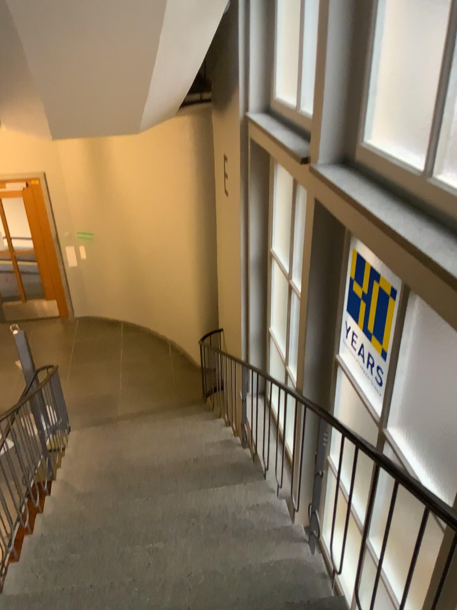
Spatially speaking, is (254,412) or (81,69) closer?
(81,69)

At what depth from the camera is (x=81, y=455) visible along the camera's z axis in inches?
175

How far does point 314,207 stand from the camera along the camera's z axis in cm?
280

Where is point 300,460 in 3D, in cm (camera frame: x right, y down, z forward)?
(51, 114, 357)

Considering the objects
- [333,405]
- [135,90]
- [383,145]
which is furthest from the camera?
[135,90]

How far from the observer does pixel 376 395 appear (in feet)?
8.29

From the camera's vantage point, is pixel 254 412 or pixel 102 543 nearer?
pixel 102 543

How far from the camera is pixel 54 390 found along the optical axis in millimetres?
4910

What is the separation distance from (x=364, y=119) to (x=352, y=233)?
0.59 m

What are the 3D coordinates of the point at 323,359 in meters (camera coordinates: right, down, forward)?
(0.61, 0.39, 3.19)

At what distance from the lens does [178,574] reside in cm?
245

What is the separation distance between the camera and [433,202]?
187 centimetres

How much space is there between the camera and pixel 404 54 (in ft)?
7.49

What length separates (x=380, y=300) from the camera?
2381 mm

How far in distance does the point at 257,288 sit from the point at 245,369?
2.75 feet

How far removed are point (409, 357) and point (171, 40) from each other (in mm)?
2354

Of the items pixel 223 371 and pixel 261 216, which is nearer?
pixel 261 216

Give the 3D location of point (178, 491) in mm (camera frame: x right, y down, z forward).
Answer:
(-340, 1333, 3490)

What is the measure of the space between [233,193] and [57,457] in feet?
9.14

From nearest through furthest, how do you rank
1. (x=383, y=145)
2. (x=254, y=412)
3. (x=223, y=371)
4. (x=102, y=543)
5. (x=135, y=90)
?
1. (x=383, y=145)
2. (x=102, y=543)
3. (x=135, y=90)
4. (x=254, y=412)
5. (x=223, y=371)

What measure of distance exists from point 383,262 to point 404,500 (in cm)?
91

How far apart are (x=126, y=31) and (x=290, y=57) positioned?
119 centimetres

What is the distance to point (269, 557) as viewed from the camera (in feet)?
8.55
